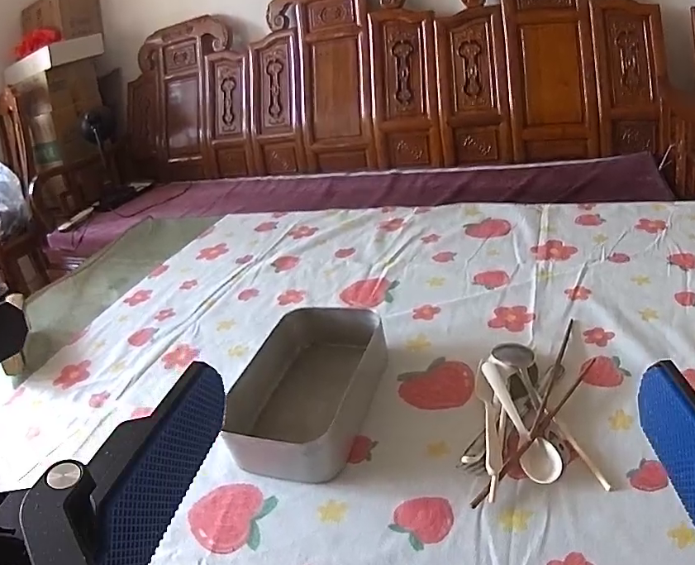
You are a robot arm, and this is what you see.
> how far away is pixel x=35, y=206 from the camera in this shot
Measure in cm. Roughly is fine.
I'd estimate 170 centimeters.
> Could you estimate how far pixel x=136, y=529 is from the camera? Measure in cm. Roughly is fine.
Approximately 8 centimeters.
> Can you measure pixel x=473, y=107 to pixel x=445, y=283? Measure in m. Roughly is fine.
~0.95 meters
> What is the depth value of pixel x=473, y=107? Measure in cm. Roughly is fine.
Close to 144 centimeters.
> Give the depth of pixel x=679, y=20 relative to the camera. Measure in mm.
I'd say 1131 millimeters.
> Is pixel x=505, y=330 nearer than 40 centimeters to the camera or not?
no
